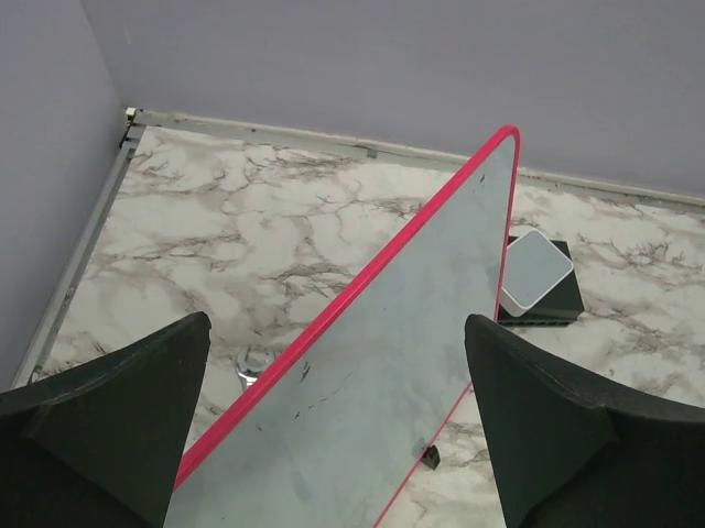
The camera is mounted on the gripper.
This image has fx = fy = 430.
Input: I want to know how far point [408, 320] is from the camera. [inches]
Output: 10.6 in, roughly.
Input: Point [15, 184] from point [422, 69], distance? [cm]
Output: About 47.9 cm, straight-line.
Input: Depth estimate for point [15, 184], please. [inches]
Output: About 17.0 in.
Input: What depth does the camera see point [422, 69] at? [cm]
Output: 55.6 cm or so.
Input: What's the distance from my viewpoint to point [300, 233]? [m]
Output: 0.564 m.
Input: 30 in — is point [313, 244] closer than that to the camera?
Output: yes
